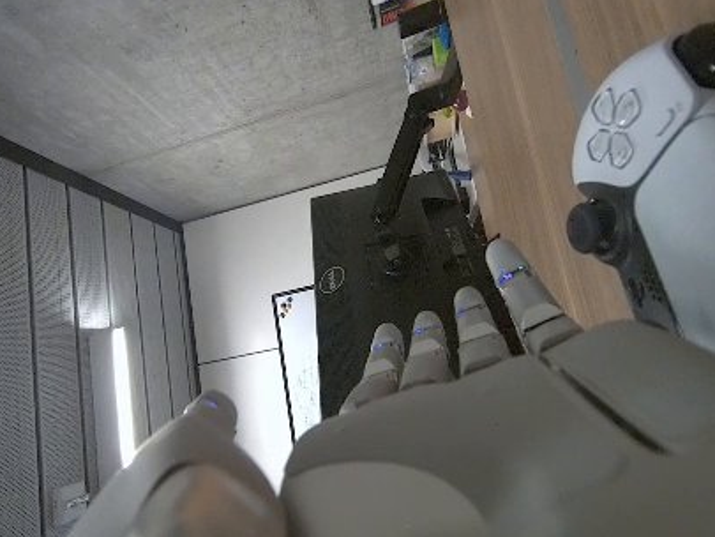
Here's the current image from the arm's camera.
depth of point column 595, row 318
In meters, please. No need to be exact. around 0.3 metres
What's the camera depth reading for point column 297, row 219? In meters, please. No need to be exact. around 2.4 metres
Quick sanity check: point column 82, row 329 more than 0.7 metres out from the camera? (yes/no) yes
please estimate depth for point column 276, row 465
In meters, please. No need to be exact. around 2.2 metres
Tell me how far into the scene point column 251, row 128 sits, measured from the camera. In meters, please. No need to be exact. around 1.8 metres
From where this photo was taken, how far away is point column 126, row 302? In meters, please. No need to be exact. around 1.9 metres
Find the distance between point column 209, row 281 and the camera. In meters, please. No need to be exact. around 2.5 metres
